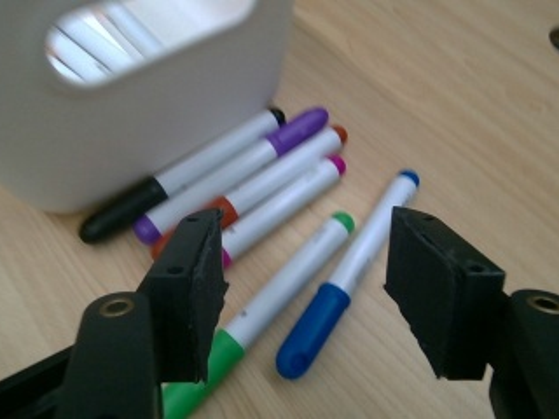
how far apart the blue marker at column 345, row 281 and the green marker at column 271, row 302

3.8 cm.

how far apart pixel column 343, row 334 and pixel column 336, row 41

21.8 cm.

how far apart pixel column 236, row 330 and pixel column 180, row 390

3.3 cm.

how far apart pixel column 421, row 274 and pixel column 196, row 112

14.2 cm.

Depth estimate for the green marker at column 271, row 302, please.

17.9 cm.

